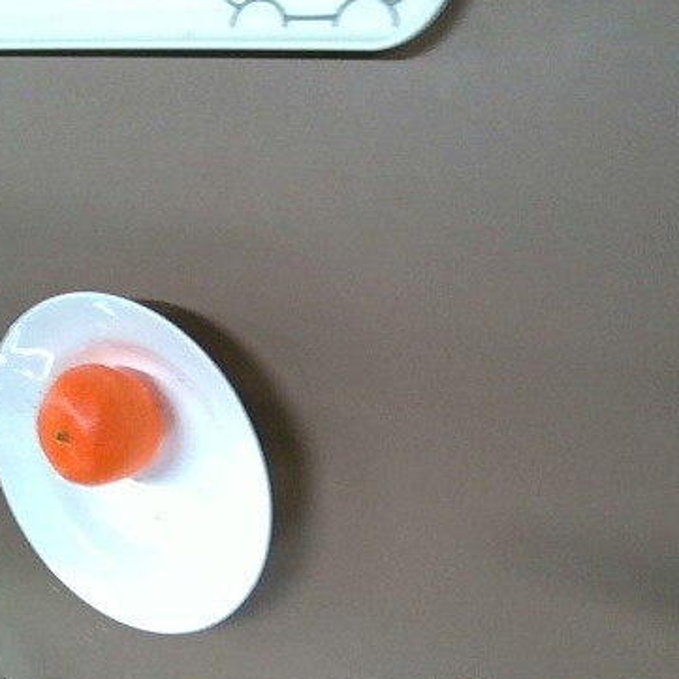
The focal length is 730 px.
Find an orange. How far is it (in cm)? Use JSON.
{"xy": [98, 410], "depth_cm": 41.5}
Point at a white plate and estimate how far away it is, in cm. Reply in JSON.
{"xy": [162, 548], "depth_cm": 49.1}
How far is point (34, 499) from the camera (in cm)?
51.7
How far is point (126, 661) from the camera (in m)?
0.57
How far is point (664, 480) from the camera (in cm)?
32.6
